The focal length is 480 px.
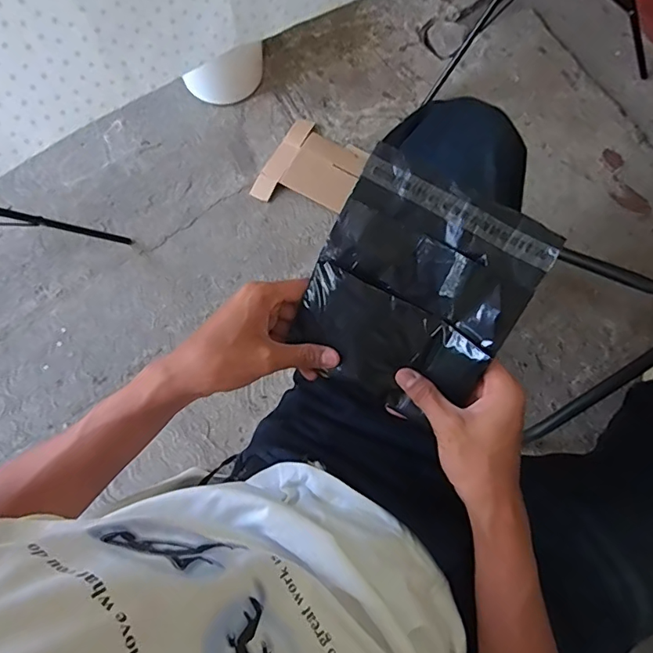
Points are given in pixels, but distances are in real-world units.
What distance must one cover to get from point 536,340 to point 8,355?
44.68 inches

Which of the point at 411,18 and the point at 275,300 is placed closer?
the point at 275,300

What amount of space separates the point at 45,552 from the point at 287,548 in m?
0.16

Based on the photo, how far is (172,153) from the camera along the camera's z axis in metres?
1.18

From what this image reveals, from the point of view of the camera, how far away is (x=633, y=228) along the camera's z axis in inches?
45.32

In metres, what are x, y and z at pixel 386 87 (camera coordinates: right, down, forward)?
(0.149, -0.591, 1.245)

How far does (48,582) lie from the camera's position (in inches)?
8.55

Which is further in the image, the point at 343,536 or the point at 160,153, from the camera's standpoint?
the point at 160,153

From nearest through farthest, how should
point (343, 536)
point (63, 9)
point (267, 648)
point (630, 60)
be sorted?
point (267, 648), point (343, 536), point (63, 9), point (630, 60)

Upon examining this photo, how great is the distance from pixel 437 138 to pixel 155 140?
89.4cm

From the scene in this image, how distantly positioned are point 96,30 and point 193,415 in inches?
26.27

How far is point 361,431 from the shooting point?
45.1cm

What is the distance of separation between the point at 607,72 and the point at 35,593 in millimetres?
1571

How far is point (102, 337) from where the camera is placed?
1053 mm

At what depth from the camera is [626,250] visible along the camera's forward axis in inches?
45.15

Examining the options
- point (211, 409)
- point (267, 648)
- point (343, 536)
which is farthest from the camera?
point (211, 409)

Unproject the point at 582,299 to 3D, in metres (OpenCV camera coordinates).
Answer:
(0.595, -0.059, 1.130)

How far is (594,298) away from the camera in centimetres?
112.1

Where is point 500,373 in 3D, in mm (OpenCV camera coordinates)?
(136, 38, 378)

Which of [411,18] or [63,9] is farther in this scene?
[411,18]

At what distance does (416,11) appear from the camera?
4.337 ft

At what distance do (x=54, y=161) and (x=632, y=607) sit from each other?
4.325 ft

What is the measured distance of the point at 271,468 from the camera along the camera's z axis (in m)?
0.43
